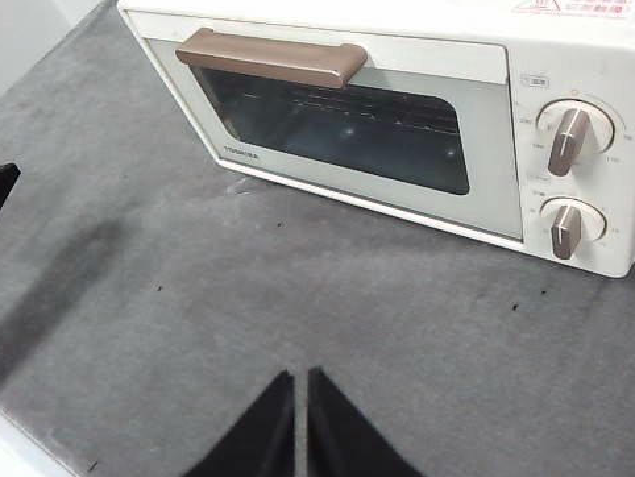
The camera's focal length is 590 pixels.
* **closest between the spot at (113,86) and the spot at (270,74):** The spot at (270,74)
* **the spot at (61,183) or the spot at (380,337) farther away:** The spot at (61,183)
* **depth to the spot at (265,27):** 367 mm
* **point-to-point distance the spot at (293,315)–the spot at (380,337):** 76 mm
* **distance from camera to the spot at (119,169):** 662 mm
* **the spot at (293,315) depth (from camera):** 474 mm
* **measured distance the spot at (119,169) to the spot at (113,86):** 171 mm
